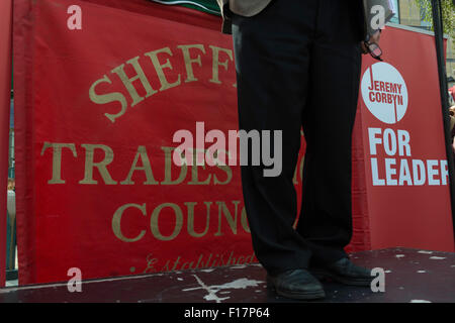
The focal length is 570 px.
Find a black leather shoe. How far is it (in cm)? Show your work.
Position in the image: (345, 273)
Edge pixels: (310, 268), (373, 277)
Apparent size = sqrt((373 - 310)**2 + (277 - 268)**2) = 64 px
Physical size ~ 24.0 cm
Depth = focal length * physical size / apparent size = 570 * 24.0 / 64 = 213.8 cm
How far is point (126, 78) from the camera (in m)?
2.819
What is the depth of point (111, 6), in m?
2.814
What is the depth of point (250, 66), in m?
2.159
